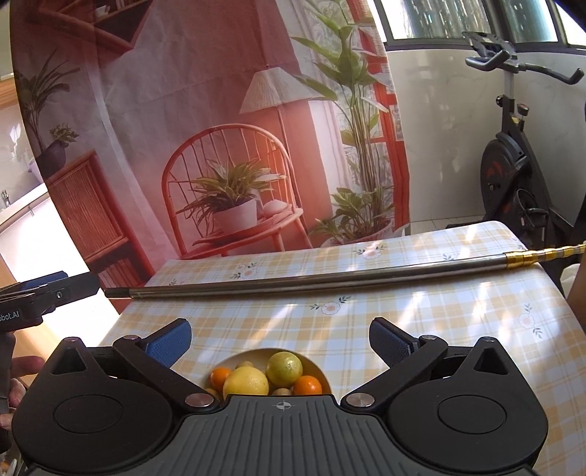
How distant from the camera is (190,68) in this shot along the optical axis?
0.596 metres

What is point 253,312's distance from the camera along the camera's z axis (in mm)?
489

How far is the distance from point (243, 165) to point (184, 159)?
17.5 centimetres

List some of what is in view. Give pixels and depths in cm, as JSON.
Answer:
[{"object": "greenish lemon", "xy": [285, 368], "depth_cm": 31.6}, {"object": "yellow lemon", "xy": [245, 381], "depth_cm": 29.8}]

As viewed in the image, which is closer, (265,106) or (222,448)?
(222,448)

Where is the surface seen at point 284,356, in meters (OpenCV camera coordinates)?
(0.005, 0.126, 0.330)

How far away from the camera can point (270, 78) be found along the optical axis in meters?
0.682

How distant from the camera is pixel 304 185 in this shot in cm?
88.4

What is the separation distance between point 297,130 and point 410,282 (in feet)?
1.932

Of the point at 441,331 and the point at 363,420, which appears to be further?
the point at 441,331

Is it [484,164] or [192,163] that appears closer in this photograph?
[192,163]

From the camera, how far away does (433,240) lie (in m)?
0.512

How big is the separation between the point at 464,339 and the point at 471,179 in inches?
52.65

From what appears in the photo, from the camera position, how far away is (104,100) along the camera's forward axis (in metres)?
0.546

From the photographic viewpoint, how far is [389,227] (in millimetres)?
1070

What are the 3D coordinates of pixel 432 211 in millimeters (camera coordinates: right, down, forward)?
(862, -254, 1372)

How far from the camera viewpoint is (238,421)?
0.051 metres

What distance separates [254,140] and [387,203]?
581mm
